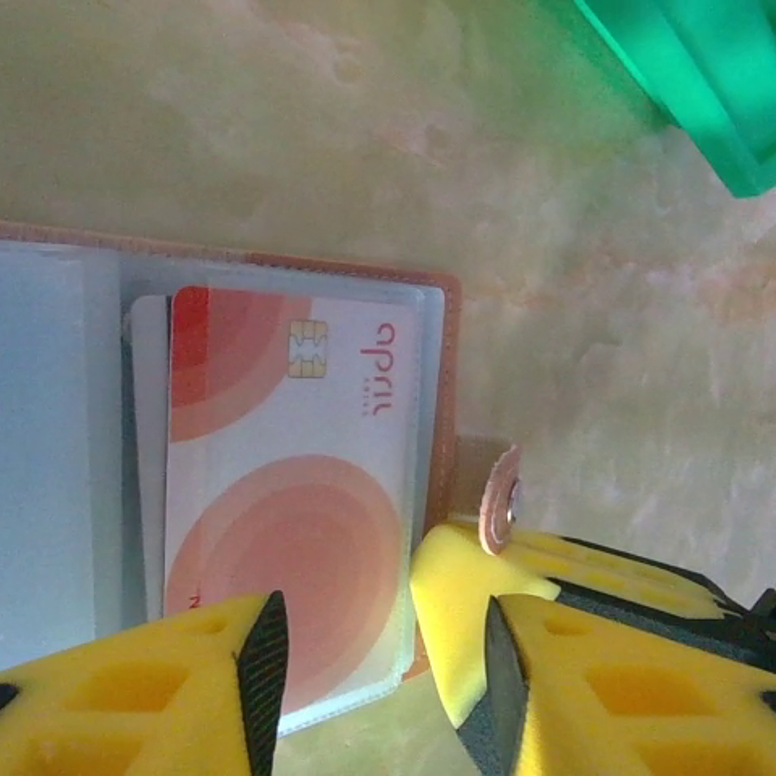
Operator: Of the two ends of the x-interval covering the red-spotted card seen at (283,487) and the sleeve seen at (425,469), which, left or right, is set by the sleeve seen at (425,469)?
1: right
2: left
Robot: 1
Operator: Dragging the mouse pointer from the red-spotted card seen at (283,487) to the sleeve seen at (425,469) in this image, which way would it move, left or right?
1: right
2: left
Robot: 1
